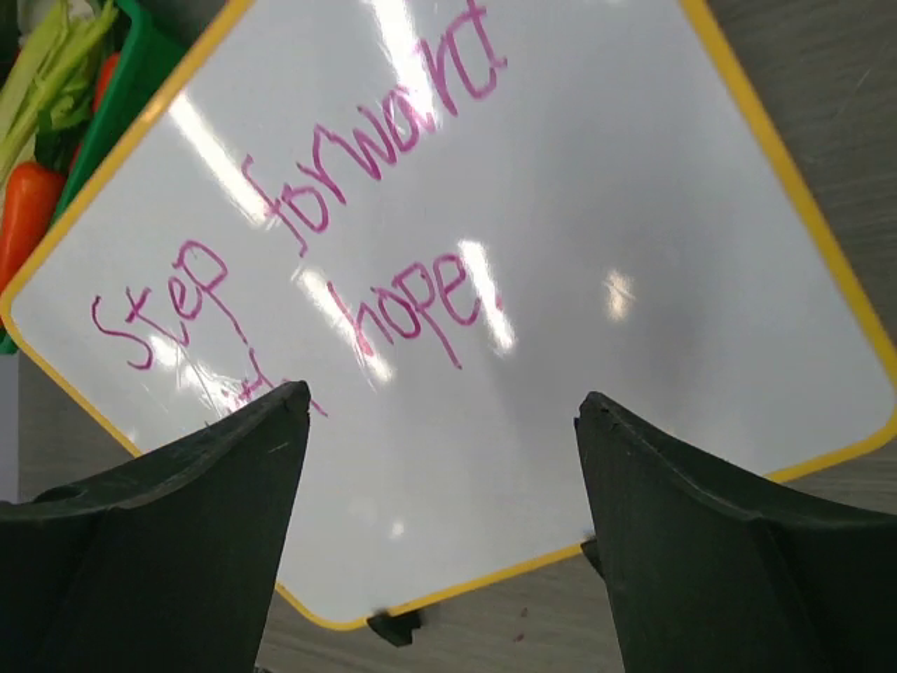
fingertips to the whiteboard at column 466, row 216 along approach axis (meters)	0.086
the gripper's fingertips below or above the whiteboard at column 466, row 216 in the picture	below
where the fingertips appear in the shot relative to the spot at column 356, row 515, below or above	above
